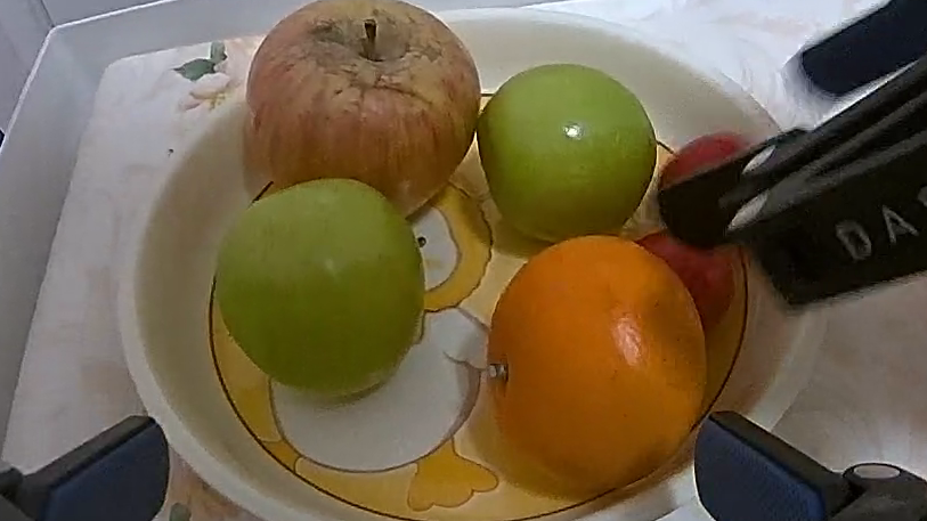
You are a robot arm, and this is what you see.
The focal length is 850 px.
distance from the white fruit bowl at pixel 424,495 to the small red fruit at pixel 709,273 is roughly 9.4 cm
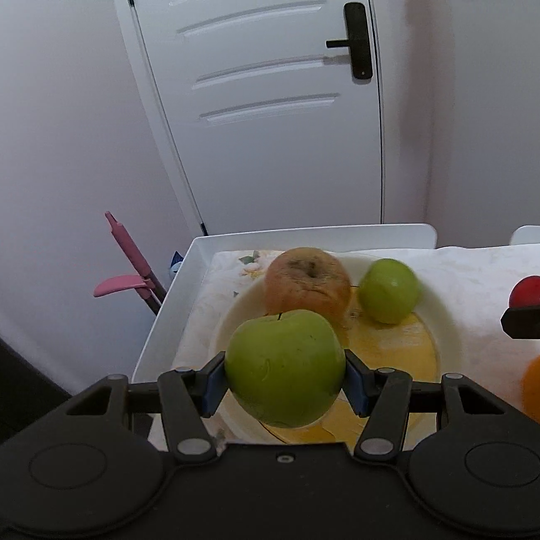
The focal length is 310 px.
distance from the black handle at pixel 357,40 to the plate at pixel 421,345 is roughly 94.3 cm
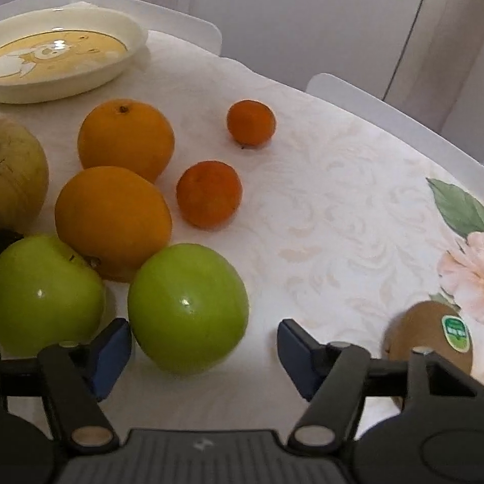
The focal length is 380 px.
distance from the small orange at pixel 210,189 to the white fruit bowl at pixel 97,20 is roughly 30.9 cm
